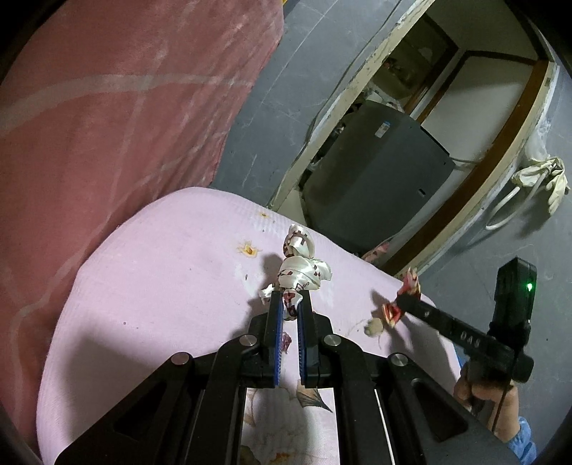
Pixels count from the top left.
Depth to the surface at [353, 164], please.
Close to 106.2 cm.

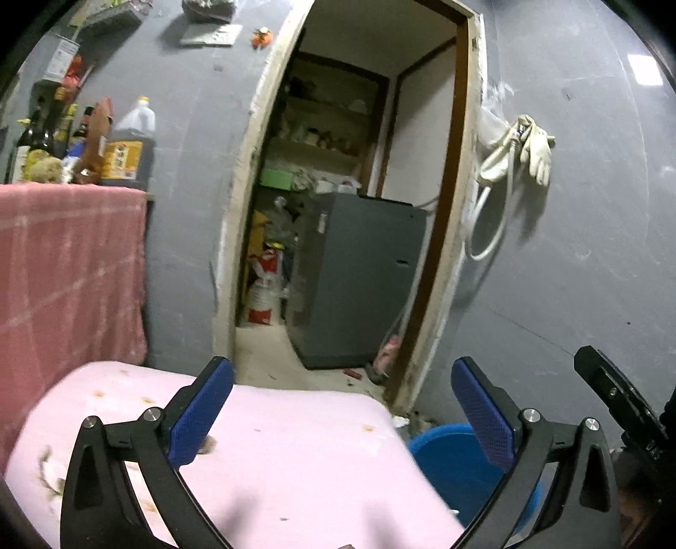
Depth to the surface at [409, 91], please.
Close to 145.5 cm.

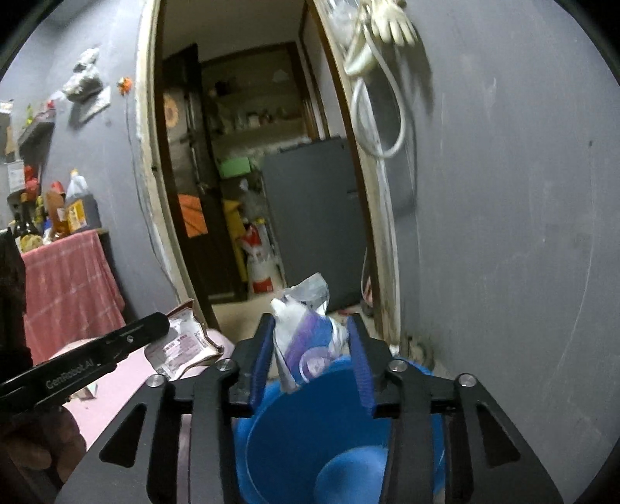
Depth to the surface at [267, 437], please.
Close to 26.9 cm.

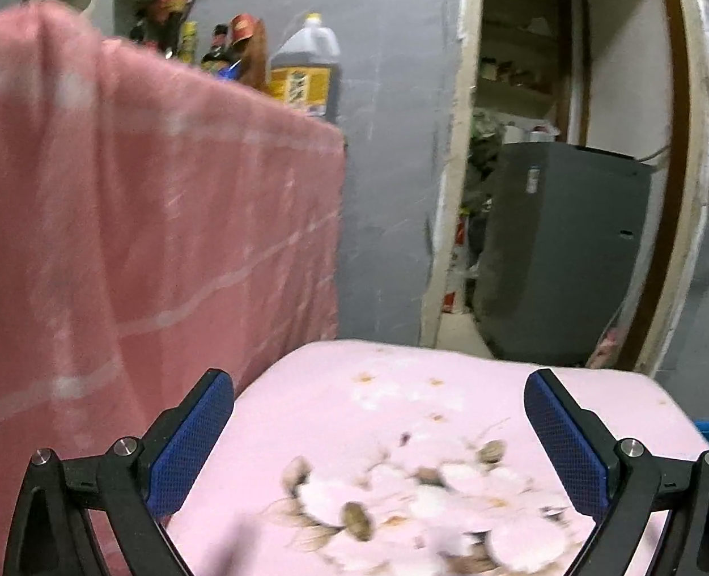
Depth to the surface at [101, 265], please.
Close to 11.3 cm.

